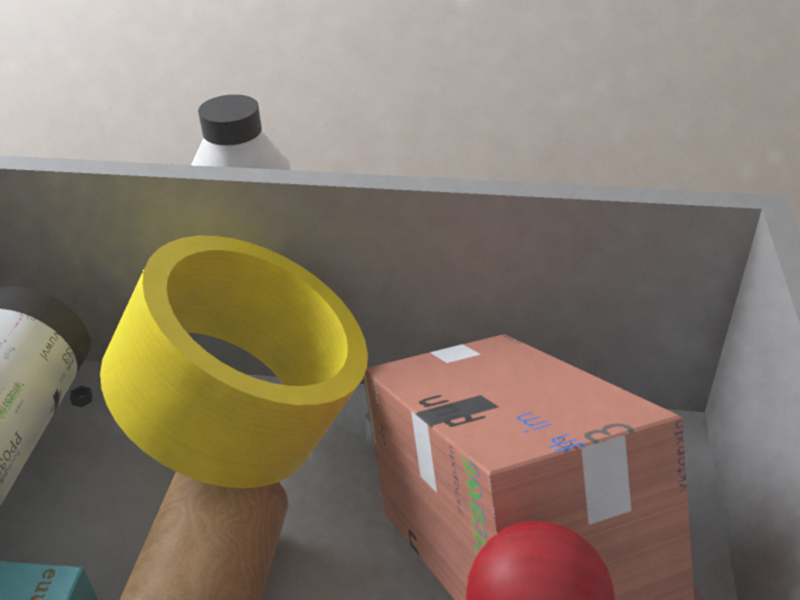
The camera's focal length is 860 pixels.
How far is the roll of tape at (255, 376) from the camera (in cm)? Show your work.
Physical size ≈ 8.8 cm
Edge pixels: (125, 311), (335, 416)
Size in pixels = sqrt((335 - 125)^2 + (416 - 311)^2) = 235 px
Distance from the camera = focal length * physical size / size in pixels = 860 * 8.8 / 235 = 32.2 cm
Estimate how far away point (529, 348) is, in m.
0.35
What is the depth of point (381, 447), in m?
0.35
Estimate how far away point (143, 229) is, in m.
0.39
